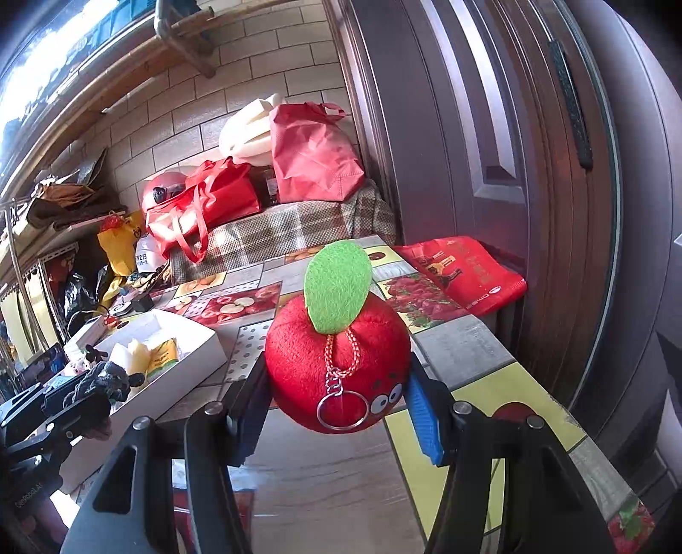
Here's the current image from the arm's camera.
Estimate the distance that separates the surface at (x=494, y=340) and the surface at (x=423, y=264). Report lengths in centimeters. Somewhere around 46.5 centimeters.
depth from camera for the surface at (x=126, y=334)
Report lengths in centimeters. It's 36.1 centimeters away.
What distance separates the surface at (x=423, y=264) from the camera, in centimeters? 66.1 centimeters from the camera.
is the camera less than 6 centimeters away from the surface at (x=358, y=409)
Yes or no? No.
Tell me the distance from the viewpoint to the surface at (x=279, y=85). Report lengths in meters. Around 0.842 meters.
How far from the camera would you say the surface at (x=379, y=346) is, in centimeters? Its depth is about 9.4 centimeters.
